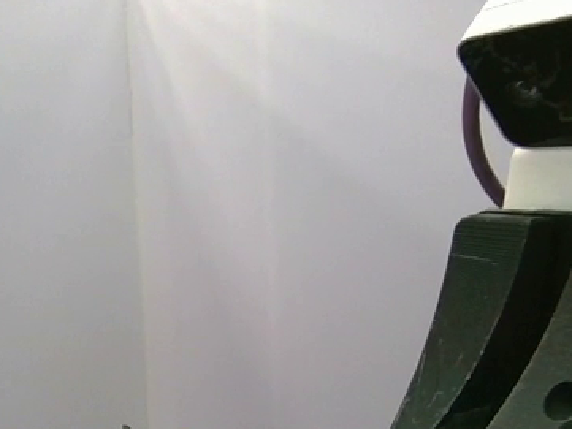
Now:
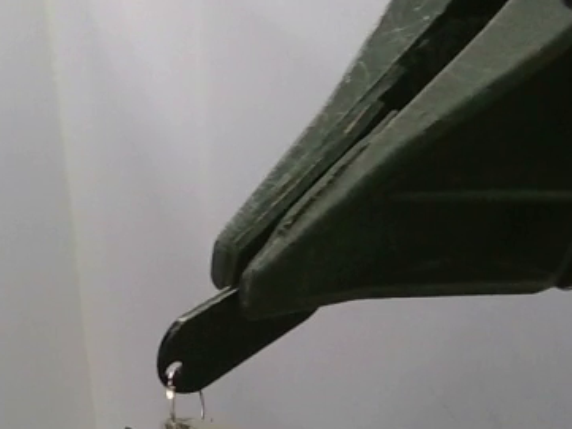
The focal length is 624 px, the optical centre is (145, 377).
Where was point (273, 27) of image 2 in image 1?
[333, 165]
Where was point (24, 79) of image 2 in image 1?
[104, 212]
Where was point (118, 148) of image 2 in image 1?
[188, 271]
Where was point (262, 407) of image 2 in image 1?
out of view
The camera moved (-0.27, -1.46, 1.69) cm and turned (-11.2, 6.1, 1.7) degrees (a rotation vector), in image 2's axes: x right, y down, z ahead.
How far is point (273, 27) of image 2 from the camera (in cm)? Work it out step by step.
Same point in image 1: (333, 165)
Lens distortion: small
Without the rotation = (333, 165) rotated by (11.2, -6.1, -1.7) degrees = (268, 20)
Disparity in y = 20 - 27 = -7 px, too small to triangulate
Estimated depth ≈ 65.6 cm
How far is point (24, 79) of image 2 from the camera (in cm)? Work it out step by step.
Same point in image 1: (104, 212)
Lens distortion: small
Without the rotation = (104, 212) rotated by (11.2, -6.1, -1.7) degrees = (23, 71)
Disparity in y = 71 - 79 = -8 px, too small to triangulate
Estimated depth ≈ 81.1 cm
